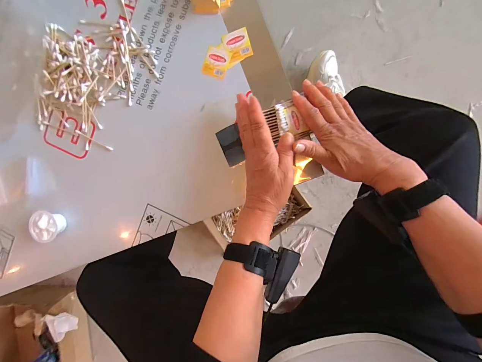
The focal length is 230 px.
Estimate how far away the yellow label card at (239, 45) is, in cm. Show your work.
Edge pixels: (232, 31), (244, 59)
Real size ≈ 4.7 cm
Apparent size = √((244 − 232)² + (59 − 31)²) = 30 px
Depth = focal length × real size / apparent size = 230 × 4.7 / 30 = 36.0 cm
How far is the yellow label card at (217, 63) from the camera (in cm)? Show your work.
Edge pixels: (221, 43), (221, 78)
Real size ≈ 5.4 cm
Apparent size = 78 − 43 = 35 px
Depth = focal length × real size / apparent size = 230 × 5.4 / 35 = 35.5 cm
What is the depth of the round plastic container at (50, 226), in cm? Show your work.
Edge pixels: (28, 226), (66, 226)
Real size ≈ 6.8 cm
Apparent size = 66 − 28 = 38 px
Depth = focal length × real size / apparent size = 230 × 6.8 / 38 = 41.2 cm
